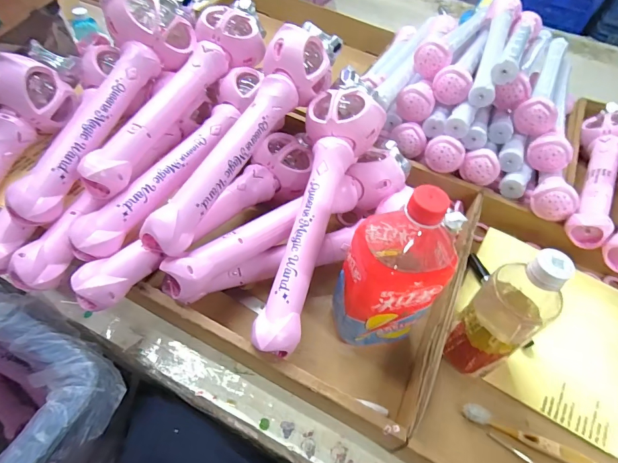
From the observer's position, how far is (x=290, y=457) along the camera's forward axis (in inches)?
14.59

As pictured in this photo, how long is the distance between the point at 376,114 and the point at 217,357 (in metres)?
0.347

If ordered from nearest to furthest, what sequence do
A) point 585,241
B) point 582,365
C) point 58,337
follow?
1. point 58,337
2. point 582,365
3. point 585,241

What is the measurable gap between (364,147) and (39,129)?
413 millimetres

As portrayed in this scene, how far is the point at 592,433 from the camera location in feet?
1.311

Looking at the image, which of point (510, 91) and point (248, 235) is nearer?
point (248, 235)

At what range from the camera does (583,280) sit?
506 millimetres

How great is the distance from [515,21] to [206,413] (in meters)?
0.778

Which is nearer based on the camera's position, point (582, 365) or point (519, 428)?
point (519, 428)

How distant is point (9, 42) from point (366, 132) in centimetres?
47.1

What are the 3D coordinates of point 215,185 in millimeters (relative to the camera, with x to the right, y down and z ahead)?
(-100, -50, 405)

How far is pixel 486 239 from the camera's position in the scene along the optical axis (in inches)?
21.76

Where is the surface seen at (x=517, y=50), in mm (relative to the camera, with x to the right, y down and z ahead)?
(305, -265, 549)

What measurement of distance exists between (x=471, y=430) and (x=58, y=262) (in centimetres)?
46.1

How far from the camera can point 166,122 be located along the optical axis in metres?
0.460

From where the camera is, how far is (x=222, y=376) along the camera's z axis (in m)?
0.407

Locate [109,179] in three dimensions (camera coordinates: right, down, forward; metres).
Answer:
(-0.209, -0.055, 0.394)

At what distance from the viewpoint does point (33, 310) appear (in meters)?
0.409

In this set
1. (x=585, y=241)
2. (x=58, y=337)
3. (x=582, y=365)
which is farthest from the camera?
(x=585, y=241)

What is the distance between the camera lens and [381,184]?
0.501 meters

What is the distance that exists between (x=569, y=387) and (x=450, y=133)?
13.75 inches

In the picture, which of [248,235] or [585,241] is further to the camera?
[585,241]

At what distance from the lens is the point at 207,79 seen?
504 millimetres
